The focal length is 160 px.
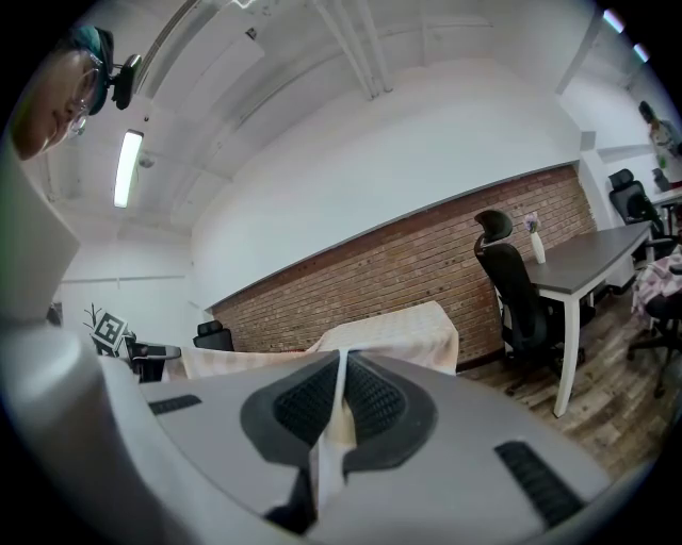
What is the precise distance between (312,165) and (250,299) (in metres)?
1.86

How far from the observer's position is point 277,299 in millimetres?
1833

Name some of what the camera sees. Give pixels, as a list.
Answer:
- cloth [337, 420]
- tablecloth [394, 334]

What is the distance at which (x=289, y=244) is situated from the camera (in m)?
1.56

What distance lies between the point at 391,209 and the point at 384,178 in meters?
0.28

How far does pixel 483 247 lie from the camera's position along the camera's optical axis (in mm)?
744

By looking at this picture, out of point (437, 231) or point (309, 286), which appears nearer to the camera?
point (437, 231)

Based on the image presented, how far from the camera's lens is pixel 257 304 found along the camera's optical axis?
1982 mm

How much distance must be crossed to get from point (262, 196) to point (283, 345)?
6.046 ft

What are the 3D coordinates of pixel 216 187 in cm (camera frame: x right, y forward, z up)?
(-206.1, 200.4, 139.1)

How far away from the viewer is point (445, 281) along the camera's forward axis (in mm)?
1171

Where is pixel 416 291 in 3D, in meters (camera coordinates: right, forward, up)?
(0.594, 1.264, -0.144)

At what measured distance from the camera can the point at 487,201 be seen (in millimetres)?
1001

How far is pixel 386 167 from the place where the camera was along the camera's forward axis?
1171 millimetres

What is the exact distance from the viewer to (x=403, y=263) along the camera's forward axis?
1296 millimetres

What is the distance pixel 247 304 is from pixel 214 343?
0.72 meters

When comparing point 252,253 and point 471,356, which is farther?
point 252,253

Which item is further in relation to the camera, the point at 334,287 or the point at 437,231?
the point at 334,287
